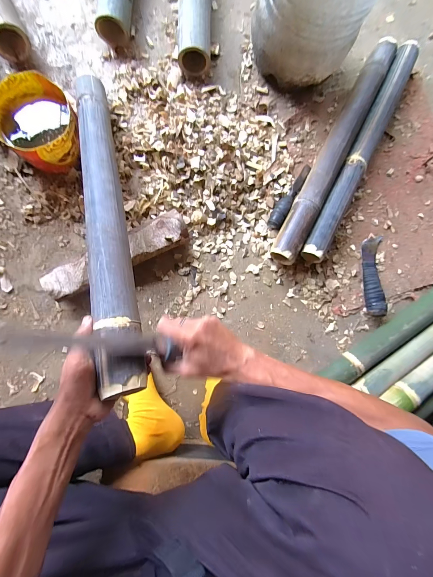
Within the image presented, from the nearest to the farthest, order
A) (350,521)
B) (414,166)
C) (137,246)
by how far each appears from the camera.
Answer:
1. (350,521)
2. (137,246)
3. (414,166)

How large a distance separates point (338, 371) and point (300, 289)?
206 mm

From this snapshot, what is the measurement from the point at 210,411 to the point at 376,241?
1.904ft

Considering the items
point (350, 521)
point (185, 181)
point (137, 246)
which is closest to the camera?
point (350, 521)

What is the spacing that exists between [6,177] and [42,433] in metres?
0.55

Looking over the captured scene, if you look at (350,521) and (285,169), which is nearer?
(350,521)

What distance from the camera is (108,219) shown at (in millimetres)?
394

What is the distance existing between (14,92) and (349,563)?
2.550ft

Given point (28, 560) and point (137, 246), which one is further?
point (137, 246)

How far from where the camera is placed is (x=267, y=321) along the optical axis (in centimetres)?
62.4

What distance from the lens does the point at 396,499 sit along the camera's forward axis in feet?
0.45

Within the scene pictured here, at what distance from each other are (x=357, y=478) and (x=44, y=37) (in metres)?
0.92

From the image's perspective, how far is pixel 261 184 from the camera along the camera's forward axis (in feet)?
2.06

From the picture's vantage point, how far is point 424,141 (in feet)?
2.34

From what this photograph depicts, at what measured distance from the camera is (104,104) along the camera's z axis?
1.700 ft

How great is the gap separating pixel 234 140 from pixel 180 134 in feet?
0.43

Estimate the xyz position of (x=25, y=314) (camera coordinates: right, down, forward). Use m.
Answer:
(-0.405, 0.054, 0.554)

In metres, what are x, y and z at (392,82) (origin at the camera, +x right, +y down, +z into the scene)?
(0.437, -0.512, 0.650)

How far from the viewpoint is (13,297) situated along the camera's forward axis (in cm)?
55.2

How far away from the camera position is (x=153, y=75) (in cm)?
59.4

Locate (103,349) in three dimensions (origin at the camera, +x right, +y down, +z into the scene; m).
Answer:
(-0.137, 0.074, 0.317)

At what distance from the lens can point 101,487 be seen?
0.41 m

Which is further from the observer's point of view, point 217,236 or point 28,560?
point 217,236
